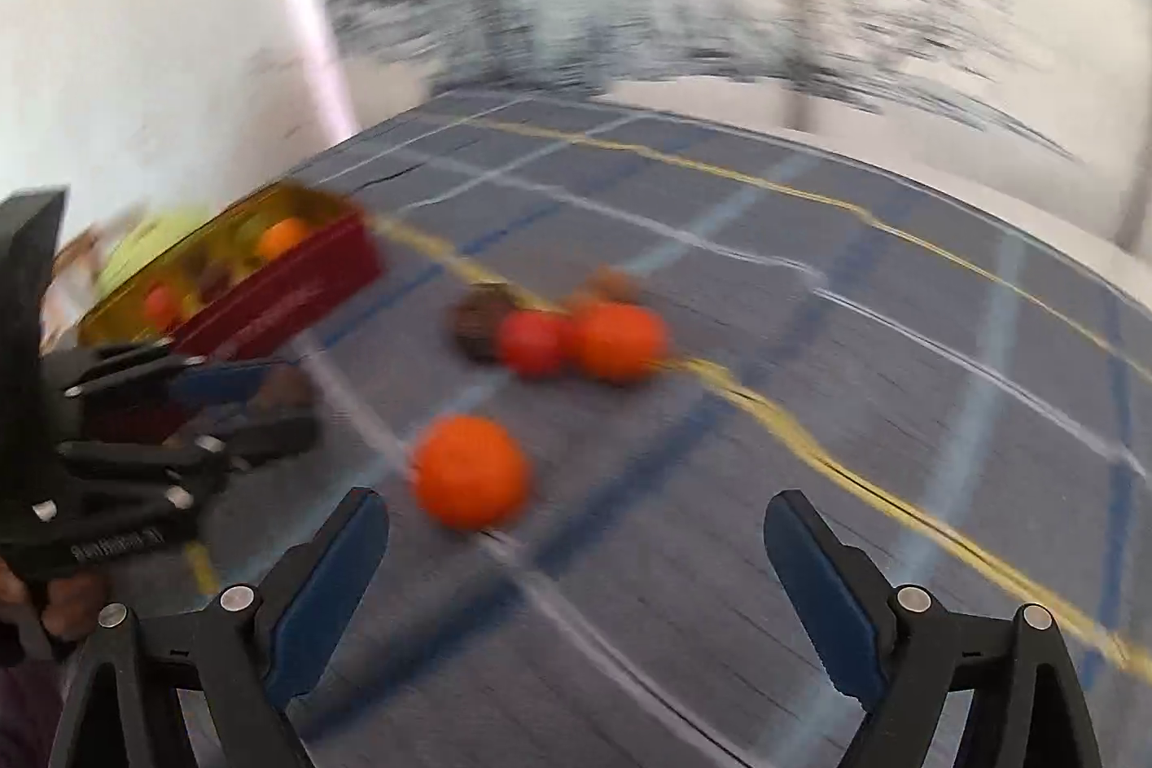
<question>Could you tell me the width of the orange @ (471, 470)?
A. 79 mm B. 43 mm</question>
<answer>B</answer>
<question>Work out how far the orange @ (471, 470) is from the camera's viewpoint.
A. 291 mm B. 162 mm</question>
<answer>B</answer>
